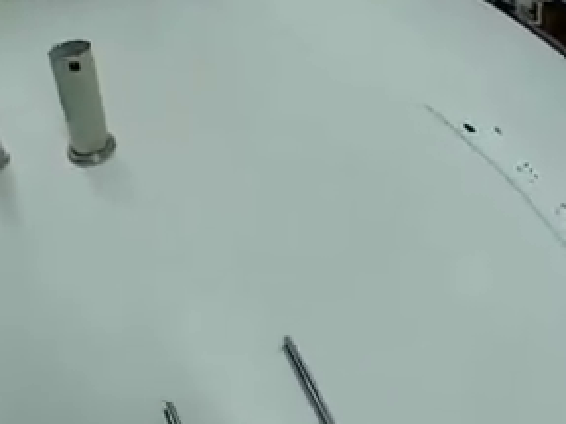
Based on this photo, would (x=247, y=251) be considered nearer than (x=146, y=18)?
Yes

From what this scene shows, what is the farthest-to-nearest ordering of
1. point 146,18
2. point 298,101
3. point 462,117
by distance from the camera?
1. point 146,18
2. point 462,117
3. point 298,101

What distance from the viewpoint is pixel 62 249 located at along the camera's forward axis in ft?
0.539

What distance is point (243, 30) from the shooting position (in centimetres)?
34.0

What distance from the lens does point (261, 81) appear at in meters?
0.280

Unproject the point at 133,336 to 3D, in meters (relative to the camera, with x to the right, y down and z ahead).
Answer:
(-0.056, 0.046, 0.144)

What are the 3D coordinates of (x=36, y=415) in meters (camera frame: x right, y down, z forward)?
(-0.086, 0.070, 0.115)

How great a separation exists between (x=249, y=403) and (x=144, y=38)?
292 millimetres

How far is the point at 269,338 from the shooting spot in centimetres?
15.5

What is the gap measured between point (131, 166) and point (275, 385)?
131 mm

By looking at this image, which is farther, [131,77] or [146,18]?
[146,18]

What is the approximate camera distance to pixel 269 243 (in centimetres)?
18.6

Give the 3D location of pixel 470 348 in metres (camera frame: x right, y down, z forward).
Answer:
(0.089, 0.055, 0.172)

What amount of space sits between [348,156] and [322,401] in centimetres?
14.1

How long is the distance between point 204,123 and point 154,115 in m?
0.030

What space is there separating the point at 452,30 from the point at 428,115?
0.280 meters

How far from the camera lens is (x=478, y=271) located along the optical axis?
0.204 metres

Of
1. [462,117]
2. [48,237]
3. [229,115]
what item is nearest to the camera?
[48,237]

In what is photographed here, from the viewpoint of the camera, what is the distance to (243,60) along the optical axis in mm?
299

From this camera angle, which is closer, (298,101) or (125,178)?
(125,178)

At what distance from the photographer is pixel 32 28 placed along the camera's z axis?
0.323 m

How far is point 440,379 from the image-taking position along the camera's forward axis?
0.520 ft

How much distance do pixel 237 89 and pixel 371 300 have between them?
0.536 feet
